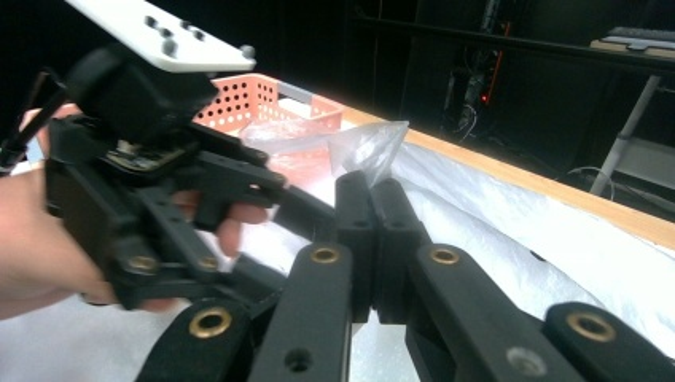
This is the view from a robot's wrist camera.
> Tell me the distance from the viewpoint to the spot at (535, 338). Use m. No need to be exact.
Roughly 0.05 m from the viewpoint.
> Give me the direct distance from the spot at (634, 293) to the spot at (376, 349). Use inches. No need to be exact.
Around 8 in, point to point.
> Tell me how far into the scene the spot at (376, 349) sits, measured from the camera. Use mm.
230 mm, roughly.
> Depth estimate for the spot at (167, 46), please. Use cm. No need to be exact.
About 12 cm.
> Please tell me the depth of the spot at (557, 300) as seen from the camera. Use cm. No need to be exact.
It's 26 cm away.
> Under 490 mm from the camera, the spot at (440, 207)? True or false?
true
